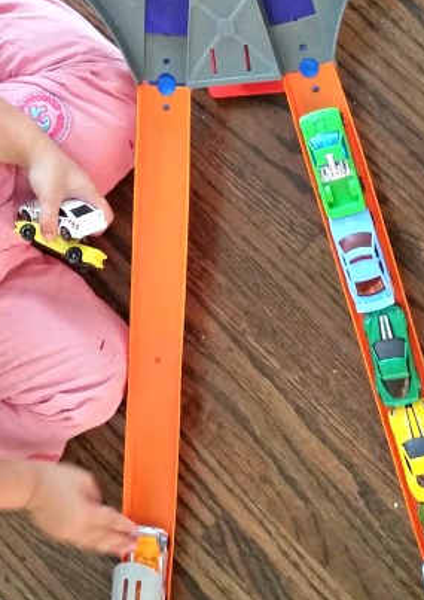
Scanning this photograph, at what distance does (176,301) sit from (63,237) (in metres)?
0.11

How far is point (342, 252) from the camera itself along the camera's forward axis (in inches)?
34.5

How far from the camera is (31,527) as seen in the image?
0.98m

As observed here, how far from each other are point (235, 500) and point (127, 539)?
3.9 inches

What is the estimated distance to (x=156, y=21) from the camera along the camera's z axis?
865 millimetres

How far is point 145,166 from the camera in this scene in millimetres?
890

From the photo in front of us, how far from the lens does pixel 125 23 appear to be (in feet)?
2.85

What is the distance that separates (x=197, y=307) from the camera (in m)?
0.95

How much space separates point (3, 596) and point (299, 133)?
47cm

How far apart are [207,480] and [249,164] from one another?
27 cm

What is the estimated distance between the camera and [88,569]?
3.20ft

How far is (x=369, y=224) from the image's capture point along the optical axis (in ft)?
2.87

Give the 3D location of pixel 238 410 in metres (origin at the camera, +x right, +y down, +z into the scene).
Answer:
(0.02, 0.09, 0.95)

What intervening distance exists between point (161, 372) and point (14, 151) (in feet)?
0.72

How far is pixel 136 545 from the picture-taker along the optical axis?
93 centimetres

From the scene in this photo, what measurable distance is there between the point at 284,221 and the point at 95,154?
170 mm

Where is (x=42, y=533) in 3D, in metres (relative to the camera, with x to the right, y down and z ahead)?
(-0.15, 0.20, 0.97)

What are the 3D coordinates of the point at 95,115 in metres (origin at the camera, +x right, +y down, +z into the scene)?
(-0.09, -0.15, 0.89)
